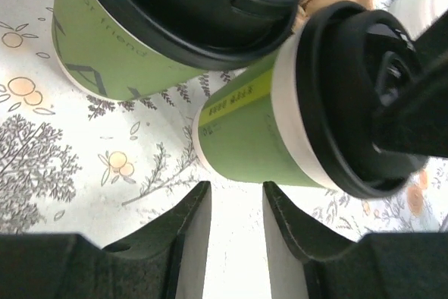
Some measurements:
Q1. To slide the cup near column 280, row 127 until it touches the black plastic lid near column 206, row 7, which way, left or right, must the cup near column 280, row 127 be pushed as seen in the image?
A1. left

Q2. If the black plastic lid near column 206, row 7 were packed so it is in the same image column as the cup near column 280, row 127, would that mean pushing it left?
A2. no

